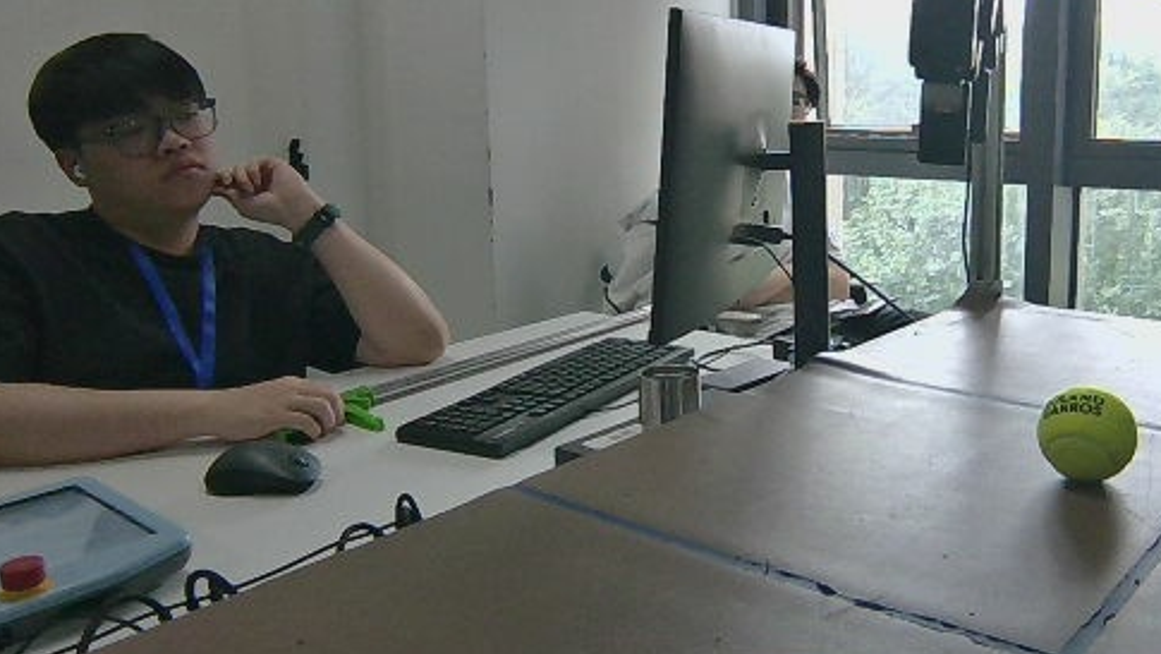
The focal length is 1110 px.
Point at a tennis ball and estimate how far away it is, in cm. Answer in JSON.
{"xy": [1087, 432], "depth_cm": 76.1}
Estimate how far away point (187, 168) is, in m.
1.324
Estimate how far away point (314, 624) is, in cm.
59.3
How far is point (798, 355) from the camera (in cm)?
126.6
